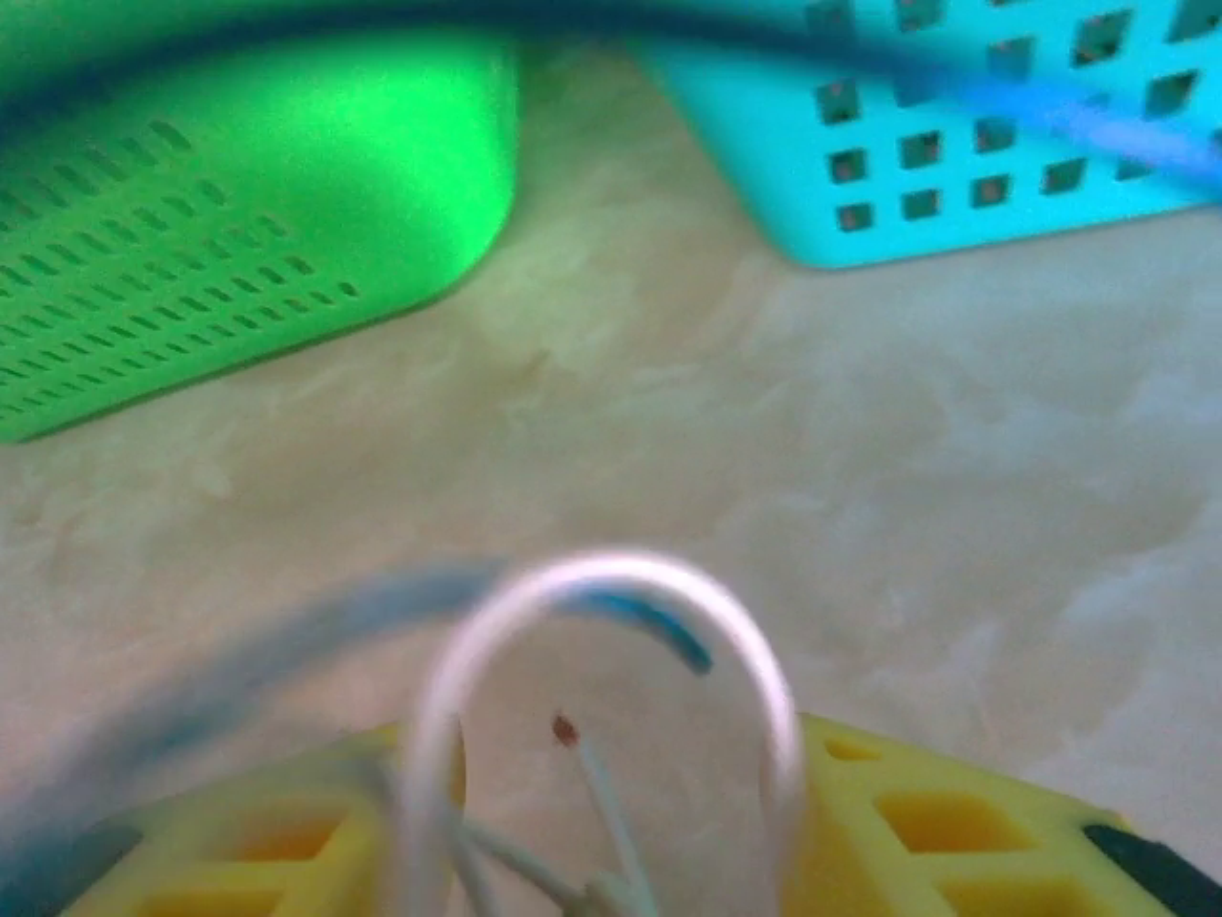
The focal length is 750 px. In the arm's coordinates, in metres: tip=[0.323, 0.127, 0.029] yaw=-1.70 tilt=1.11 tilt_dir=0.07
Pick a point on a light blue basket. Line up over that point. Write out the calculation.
Light blue basket: at (860, 172)
Spot straight below the gripper: (668, 785)
Gap right in the picture ≈ 0.047 m
Gap up in the picture ≈ 0.081 m
Picture right, in the arm's axes = (cos(yaw), sin(yaw)) = (cos(-1.70), sin(-1.70)) = (-0.129, -0.992)
Picture up, in the arm's axes = (-sin(yaw), cos(yaw)) = (0.992, -0.129)
Move = gap right · picture right + gap up · picture up = 0.047 · (-0.129, -0.992) + 0.081 · (0.992, -0.129) = (0.074, -0.057) m
Target = tip + move = (0.323, 0.127) + (0.074, -0.057) = (0.397, 0.070) m
Distance to move = √(0.074² + (-0.057)²) = 0.093 m
Lined up already (within 0.02 m)? 0.093 ≥ 0.02, so no
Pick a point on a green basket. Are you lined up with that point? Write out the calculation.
Green basket: at (235, 211)
Spot straight below the gripper: (668, 785)
Gap right in the picture ≈ -0.066 m
Gap up in the picture ≈ 0.101 m
Picture right, in the arm's axes = (cos(yaw), sin(yaw)) = (cos(-1.70), sin(-1.70)) = (-0.129, -0.992)
Picture up, in the arm's axes = (-sin(yaw), cos(yaw)) = (0.992, -0.129)
Move = gap right · picture right + gap up · picture up = -0.066 · (-0.129, -0.992) + 0.101 · (0.992, -0.129) = (0.109, 0.052) m
Target = tip + move = (0.323, 0.127) + (0.109, 0.052) = (0.432, 0.179) m
Distance to move = √(0.109² + 0.052²) = 0.121 m
Lined up (within 0.02 m)? 0.121 ≥ 0.02, so no
